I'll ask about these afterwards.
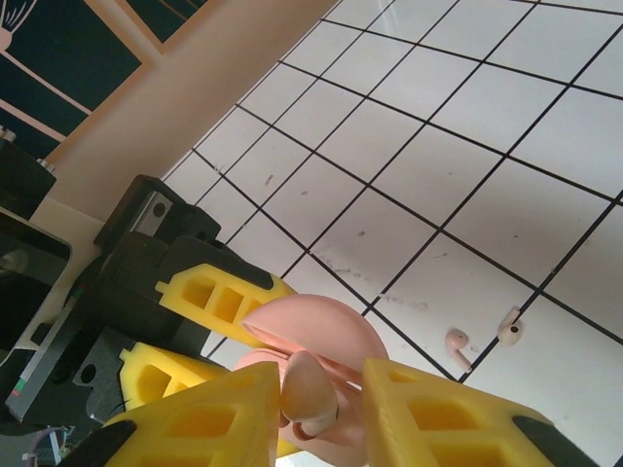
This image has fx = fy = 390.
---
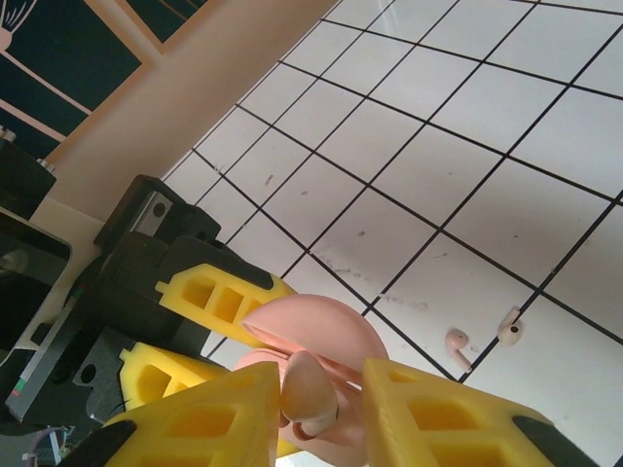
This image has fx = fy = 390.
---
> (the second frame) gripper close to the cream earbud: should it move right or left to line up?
right
